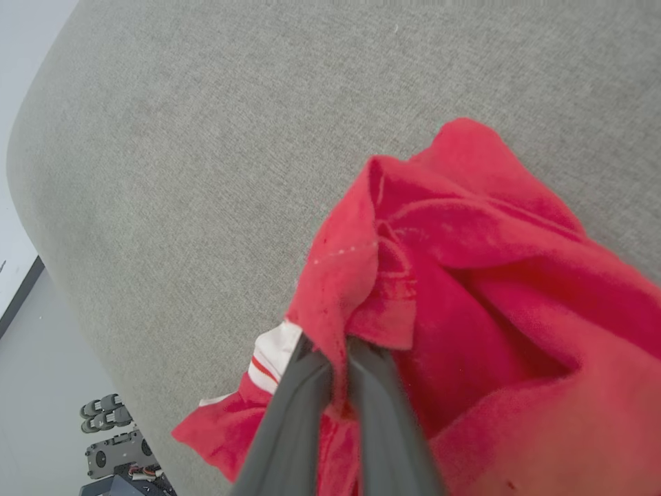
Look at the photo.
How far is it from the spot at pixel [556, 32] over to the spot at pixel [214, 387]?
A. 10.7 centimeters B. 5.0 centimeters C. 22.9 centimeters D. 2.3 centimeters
C. 22.9 centimeters
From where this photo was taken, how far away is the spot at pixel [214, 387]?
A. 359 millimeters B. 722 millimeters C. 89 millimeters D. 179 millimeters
D. 179 millimeters
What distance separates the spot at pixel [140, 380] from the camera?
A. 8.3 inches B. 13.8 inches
A. 8.3 inches
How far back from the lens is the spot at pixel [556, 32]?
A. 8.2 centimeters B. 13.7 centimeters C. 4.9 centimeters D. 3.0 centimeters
B. 13.7 centimeters
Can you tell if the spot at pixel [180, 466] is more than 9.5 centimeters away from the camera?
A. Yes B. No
A. Yes
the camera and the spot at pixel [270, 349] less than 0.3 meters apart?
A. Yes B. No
A. Yes
